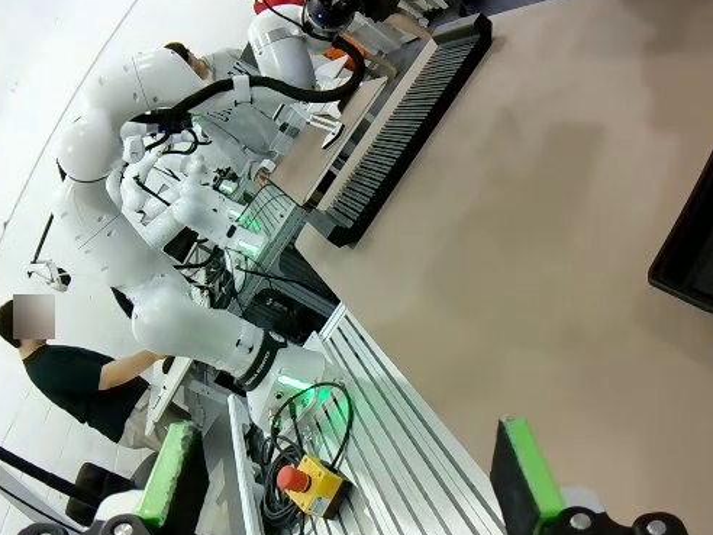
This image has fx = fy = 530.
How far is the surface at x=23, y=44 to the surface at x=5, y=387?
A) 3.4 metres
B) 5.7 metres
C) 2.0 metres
A) 3.4 metres
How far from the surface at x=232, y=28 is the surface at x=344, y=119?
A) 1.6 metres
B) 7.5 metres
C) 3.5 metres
C) 3.5 metres
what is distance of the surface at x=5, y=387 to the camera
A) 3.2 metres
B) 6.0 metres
A) 3.2 metres
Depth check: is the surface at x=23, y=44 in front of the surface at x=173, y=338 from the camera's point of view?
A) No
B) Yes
A) No
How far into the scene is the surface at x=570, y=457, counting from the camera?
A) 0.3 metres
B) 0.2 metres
A) 0.3 metres
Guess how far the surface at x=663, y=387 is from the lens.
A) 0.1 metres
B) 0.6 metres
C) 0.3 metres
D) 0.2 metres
C) 0.3 metres
